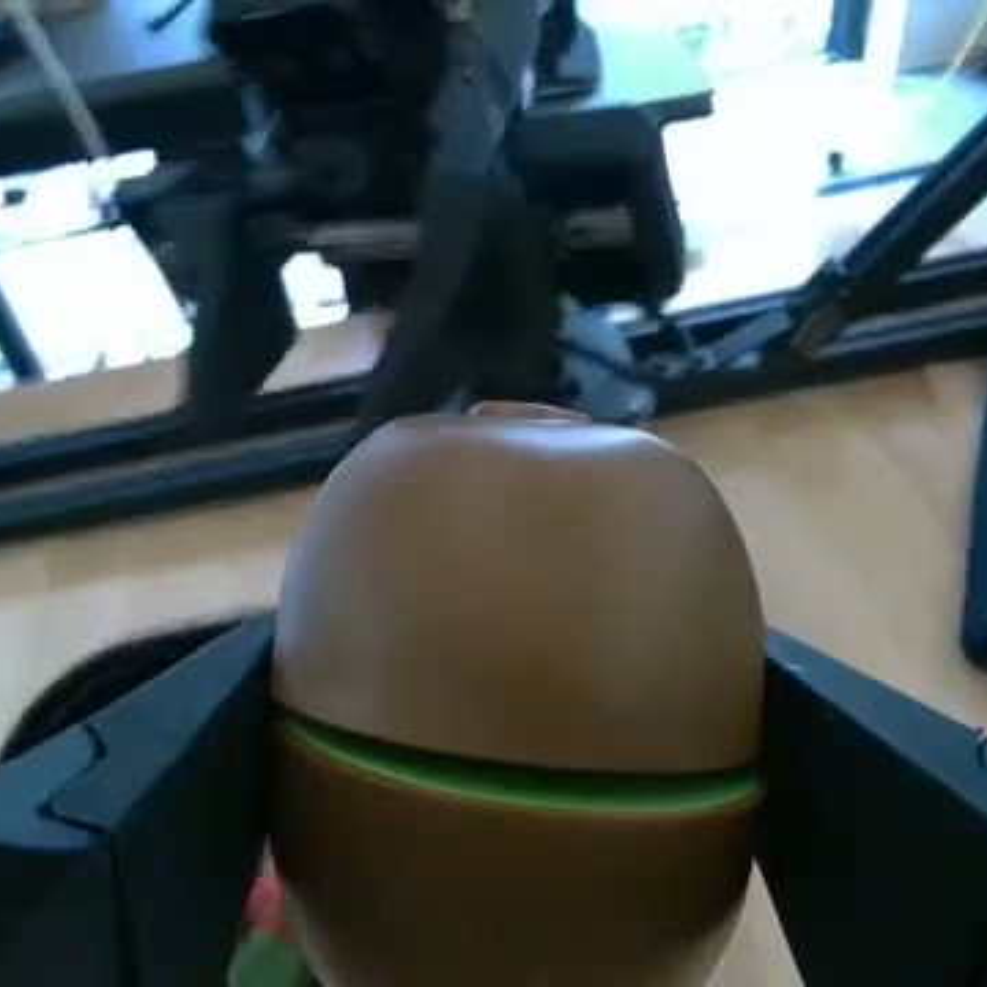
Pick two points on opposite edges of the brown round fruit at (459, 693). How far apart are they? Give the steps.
Actual span ≈ 4.8 cm
Endpoints: (272, 693), (760, 693)
Apparent span = 760 - 272 = 488 px
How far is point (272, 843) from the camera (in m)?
0.091
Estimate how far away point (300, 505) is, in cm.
47.1
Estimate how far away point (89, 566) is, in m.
0.463
